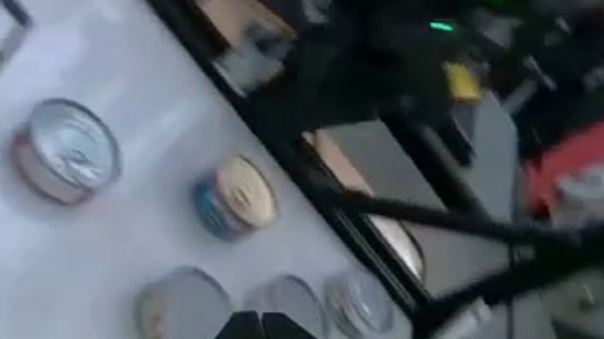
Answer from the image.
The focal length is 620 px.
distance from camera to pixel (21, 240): 443 mm
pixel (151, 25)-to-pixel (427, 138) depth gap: 435 mm
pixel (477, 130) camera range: 1325 mm
